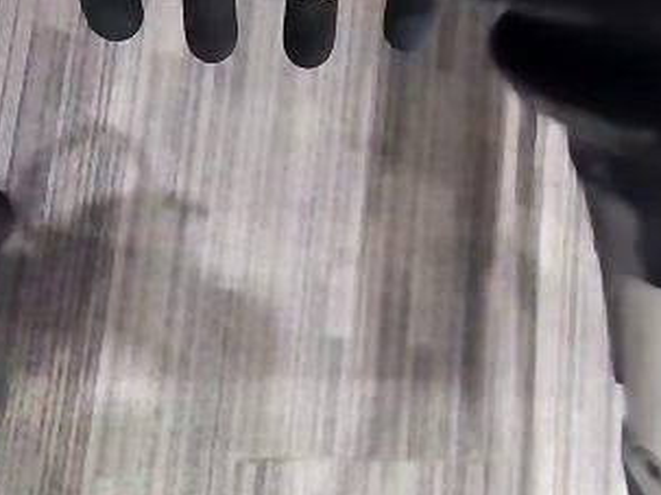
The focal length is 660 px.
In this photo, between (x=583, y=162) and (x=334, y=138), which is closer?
(x=583, y=162)

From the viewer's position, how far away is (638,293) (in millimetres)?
85

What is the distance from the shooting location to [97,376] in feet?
1.906

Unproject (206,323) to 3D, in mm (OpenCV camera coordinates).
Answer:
(-116, 71, 625)

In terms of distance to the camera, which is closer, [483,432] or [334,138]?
[334,138]

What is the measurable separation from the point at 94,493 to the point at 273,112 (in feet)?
1.268

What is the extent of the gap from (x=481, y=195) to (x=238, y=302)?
311mm

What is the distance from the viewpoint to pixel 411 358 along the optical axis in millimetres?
722

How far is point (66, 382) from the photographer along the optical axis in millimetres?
570

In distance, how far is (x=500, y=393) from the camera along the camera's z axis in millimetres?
773

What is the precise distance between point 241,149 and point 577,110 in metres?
0.590

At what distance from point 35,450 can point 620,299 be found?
0.573 metres

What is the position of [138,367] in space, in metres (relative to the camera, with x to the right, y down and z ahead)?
(-0.172, 0.107, 0.597)

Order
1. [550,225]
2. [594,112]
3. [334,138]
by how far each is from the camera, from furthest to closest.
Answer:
[550,225] → [334,138] → [594,112]

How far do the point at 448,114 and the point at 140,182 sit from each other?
354 mm

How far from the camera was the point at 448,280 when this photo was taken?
74.6cm

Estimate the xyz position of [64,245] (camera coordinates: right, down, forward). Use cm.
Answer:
(-23.2, -0.2, 57.1)

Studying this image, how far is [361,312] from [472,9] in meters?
0.377

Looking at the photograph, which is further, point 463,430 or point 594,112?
point 463,430

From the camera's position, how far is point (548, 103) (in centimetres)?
7.6

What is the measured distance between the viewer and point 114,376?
588 millimetres

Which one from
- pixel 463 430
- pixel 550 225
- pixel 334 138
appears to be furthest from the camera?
pixel 550 225

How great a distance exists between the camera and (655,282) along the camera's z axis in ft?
0.269
